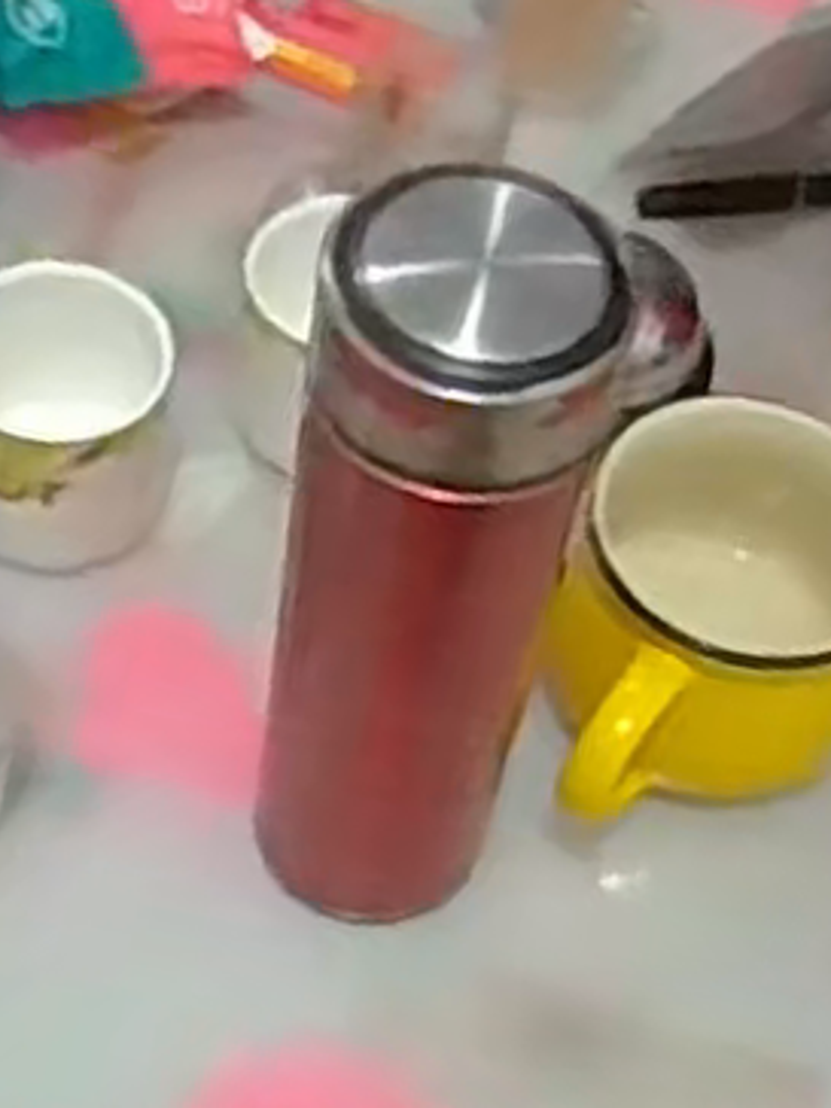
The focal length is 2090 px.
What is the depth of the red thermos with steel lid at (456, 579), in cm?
49.1
